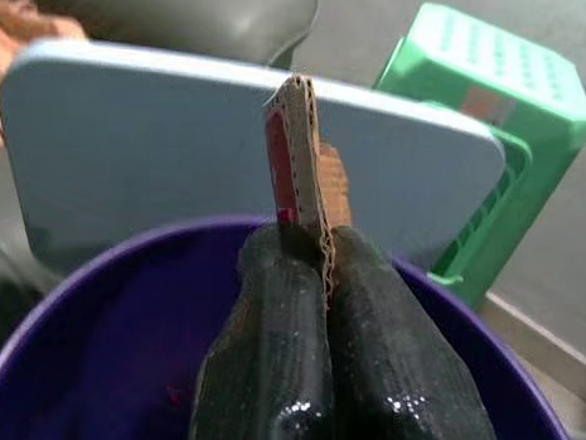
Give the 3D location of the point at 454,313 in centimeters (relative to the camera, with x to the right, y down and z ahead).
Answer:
(9.4, 5.4, 30.3)

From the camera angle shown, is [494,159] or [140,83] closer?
[140,83]

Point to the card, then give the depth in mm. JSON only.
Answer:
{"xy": [300, 158], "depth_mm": 87}

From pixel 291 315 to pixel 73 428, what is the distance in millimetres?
251

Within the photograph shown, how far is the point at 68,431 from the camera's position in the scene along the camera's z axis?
0.263m

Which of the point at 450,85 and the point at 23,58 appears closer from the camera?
the point at 23,58

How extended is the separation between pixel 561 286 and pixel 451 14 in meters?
0.586

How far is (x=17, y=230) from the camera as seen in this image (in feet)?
1.406

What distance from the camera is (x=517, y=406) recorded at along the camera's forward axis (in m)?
0.284

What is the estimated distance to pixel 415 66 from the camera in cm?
62.3

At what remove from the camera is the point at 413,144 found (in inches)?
14.76

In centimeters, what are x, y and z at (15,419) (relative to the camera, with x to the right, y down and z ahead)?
(-11.9, 8.5, 21.6)

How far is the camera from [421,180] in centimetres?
39.7

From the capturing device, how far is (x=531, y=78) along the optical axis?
650mm

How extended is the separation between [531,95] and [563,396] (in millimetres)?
787

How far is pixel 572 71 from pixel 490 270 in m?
0.308

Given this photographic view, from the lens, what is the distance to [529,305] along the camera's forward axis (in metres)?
1.075

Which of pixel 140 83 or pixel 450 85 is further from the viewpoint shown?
pixel 450 85
